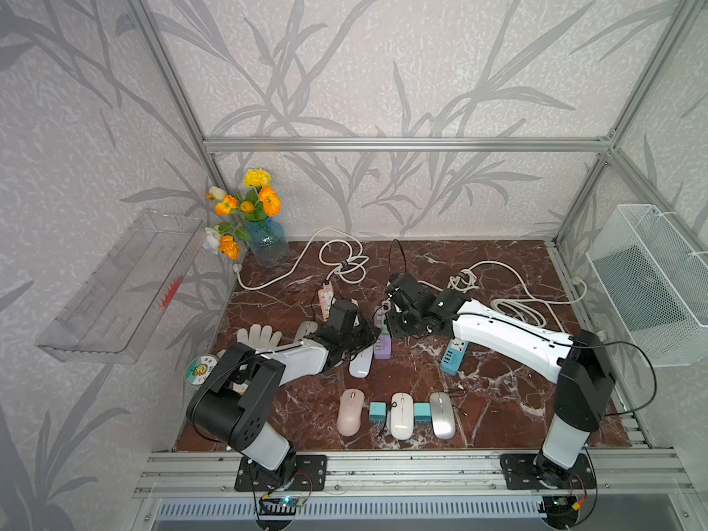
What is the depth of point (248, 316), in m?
1.027
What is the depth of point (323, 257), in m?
1.123
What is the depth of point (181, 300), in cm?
90.0
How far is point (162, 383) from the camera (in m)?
0.822
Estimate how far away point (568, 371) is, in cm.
44.6
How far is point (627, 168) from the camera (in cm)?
88.8
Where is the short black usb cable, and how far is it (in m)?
(459, 386), 0.884 m
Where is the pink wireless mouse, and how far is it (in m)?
(351, 401), 0.828 m
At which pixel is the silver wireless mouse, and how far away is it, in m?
(442, 407), 0.827 m
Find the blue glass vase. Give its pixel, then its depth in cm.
(270, 247), 108.5 cm
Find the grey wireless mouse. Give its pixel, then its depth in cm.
(305, 326), 97.5 cm
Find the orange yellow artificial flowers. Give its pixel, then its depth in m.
(258, 200), 0.808 m
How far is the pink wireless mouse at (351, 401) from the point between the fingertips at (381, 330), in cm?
20.1
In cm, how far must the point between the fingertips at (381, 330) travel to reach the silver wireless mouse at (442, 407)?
25.5
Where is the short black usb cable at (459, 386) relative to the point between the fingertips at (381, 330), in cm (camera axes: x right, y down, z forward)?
21.3, 14.0, -4.6
